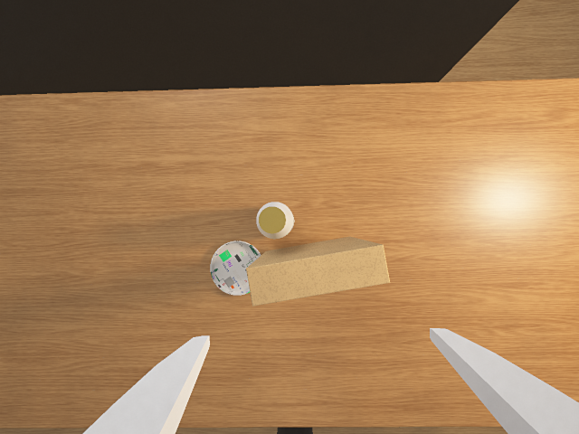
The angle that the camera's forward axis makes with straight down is 2°.
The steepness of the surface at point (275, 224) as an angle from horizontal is 0°.
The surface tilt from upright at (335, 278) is 90°.
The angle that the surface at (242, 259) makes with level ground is 0°.
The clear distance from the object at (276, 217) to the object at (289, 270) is 2cm.
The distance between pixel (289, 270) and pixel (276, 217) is 8cm.
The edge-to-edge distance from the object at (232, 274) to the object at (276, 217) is 3cm.
